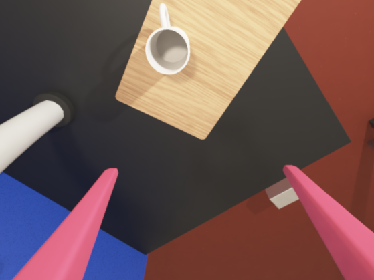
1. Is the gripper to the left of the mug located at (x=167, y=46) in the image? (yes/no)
no
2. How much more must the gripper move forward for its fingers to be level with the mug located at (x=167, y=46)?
The mug located at (x=167, y=46): 364 millimeters.
